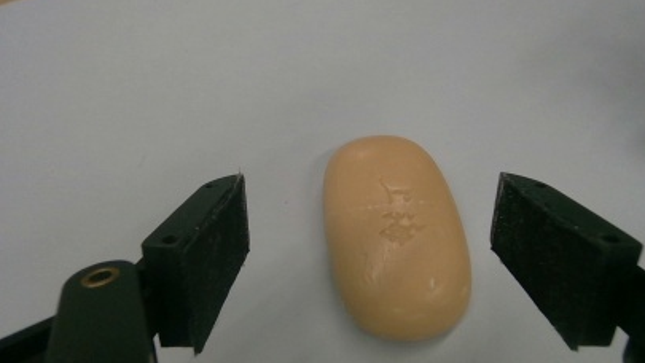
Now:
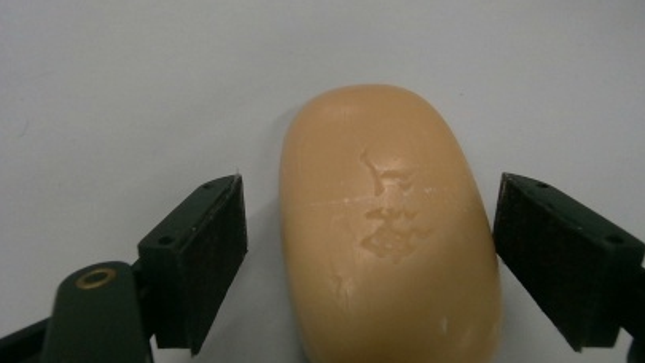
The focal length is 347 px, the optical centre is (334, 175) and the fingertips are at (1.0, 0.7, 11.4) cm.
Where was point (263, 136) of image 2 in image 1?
[306, 171]
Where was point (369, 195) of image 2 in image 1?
[384, 204]
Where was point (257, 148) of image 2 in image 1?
[302, 179]
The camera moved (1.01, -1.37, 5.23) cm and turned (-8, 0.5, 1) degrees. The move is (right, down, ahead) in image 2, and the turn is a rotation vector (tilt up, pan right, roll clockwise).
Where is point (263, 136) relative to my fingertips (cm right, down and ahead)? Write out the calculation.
Same point in image 1: (306, 171)
Lens distortion: small
With the camera's turn undone = (306, 171) rotated by (8, -0.5, -1) degrees = (302, 123)
Parallax in x = 302 − 263 = 39 px
Pixels from centre = 302 − 334 = -32 px
Depth = (focal length × move right − pixels from centre × move ahead) / parallax = (347 × 1.01 − (-32) × 5.23) / 39 = (350.47 − (-167.36)) / 39 = 517.83 / 39 = 13.3 cm
Right of the camera = (x − centre x) × depth / focal length = (263 − 334) × 13.3 / 347 = -2.7 cm
Down from the camera = (y − centre y) × depth / focal length = (136 − 175) × 13.3 / 347 = -1.5 cm
From the fingertips = (right, down, depth) − fingertips = (-2.7, -1.5, 13.3) − (1.0, 0.7, 11.4) = (-3.7, -2.2, 1.9) cm
Is that point where the fingertips would close? no
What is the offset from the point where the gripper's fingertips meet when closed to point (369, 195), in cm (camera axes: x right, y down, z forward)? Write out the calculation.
Same point in image 1: (384, 204)
Lens distortion: small
With the camera's turn undone = (384, 204) rotated by (8, -0.5, -1) degrees = (381, 155)
Parallax in y = 155 − 195 = -40 px
Pixels from centre = 155 − 175 = -20 px
Depth = (focal length × move down − pixels from centre × move ahead) / parallax = (347 × (-1.37) − (-20) × 5.23) / (-40) = (-475.39 − (-104.6)) / (-40) = -370.79 / (-40) = 9.3 cm
Right of the camera = (x − centre x) × depth / focal length = (369 − 334) × 9.3 / 347 = 0.9 cm
Down from the camera = (y − centre y) × depth / focal length = (195 − 175) × 9.3 / 347 = 0.5 cm
From the fingertips = (right, down, depth) − fingertips = (0.9, 0.5, 9.3) − (1.0, 0.7, 11.4) = (-0.1, -0.2, -2.1) cm
Is that point where the fingertips would close? yes
